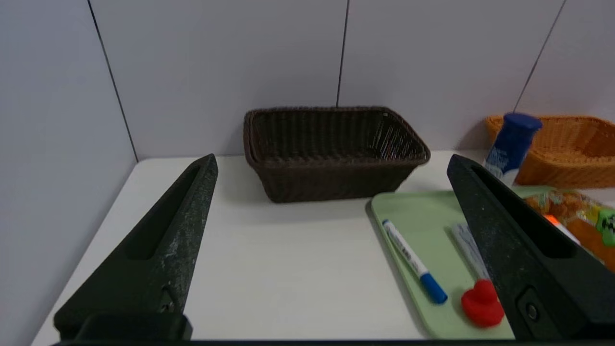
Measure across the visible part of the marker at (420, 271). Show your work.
True size ≈ 13.8 cm
Edge pixels: (382, 221), (443, 302)
Size in pixels = √((443 - 382)² + (302 - 221)²) = 101 px
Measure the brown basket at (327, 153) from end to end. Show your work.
True size ≈ 29.2 cm
Edge pixels: (246, 157), (426, 147)
Size in pixels = √((426 - 246)² + (157 - 147)²) = 180 px
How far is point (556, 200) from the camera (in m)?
0.52
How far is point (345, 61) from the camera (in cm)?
56.5
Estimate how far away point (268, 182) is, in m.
0.48
